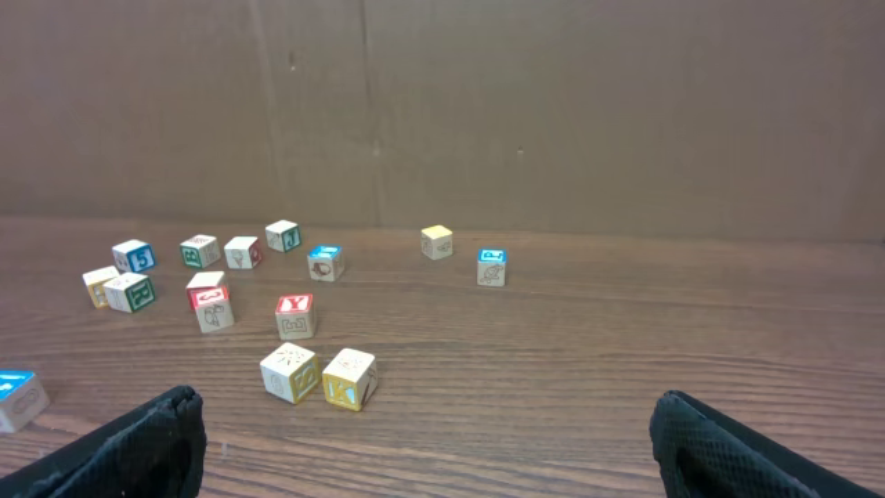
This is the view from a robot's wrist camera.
[request] Would turning the camera left swing it toward or away from the blue-topped cube seen at (x=22, y=394)?
[reply] Toward
[request] Does the left half of the photo contain less or more of the blue-topped cube seen at (x=22, y=394) than the right half?
[reply] More
